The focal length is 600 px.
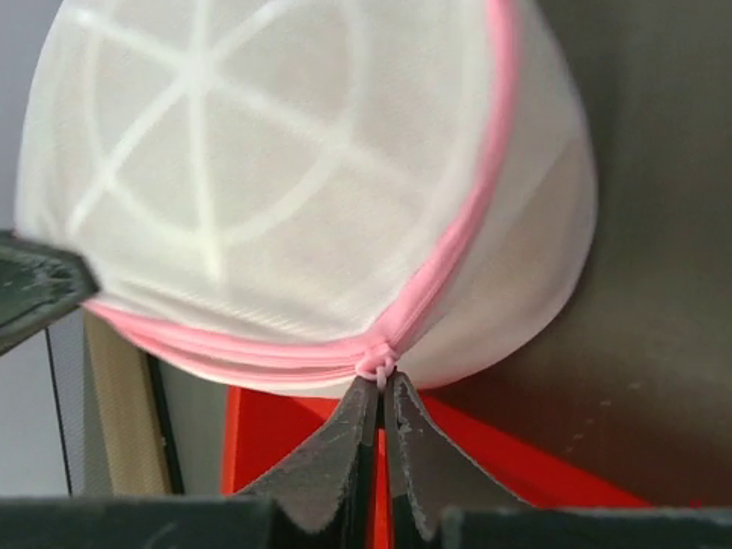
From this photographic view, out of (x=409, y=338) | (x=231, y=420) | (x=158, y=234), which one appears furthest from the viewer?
(x=231, y=420)

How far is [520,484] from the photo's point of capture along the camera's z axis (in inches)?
7.43

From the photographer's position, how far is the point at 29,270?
0.620ft

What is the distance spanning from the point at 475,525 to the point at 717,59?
23.1cm

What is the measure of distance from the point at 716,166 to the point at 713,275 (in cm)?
3.9

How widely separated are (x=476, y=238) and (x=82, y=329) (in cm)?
72.2

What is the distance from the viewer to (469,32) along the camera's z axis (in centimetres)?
14.3

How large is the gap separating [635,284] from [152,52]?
189 mm

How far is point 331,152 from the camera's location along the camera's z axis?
0.147 metres

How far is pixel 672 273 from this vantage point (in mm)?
220

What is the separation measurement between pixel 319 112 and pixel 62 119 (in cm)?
9.1

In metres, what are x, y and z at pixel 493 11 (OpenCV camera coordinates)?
(0.030, -0.062, 0.141)

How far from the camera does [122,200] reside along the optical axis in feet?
0.572

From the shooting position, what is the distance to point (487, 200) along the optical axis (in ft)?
0.445

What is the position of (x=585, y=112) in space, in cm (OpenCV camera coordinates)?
(9.2, -6.8, 24.7)

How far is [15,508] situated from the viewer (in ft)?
0.111

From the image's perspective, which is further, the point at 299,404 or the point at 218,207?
the point at 299,404

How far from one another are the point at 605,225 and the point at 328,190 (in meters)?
0.143

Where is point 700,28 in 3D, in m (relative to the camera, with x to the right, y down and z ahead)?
(0.122, -0.090, 0.213)

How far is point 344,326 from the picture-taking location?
5.58 inches

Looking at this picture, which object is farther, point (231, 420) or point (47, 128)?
point (231, 420)

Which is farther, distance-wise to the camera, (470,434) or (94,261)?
(470,434)

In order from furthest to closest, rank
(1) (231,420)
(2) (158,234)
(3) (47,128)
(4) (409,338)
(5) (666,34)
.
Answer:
(1) (231,420) → (5) (666,34) → (3) (47,128) → (2) (158,234) → (4) (409,338)
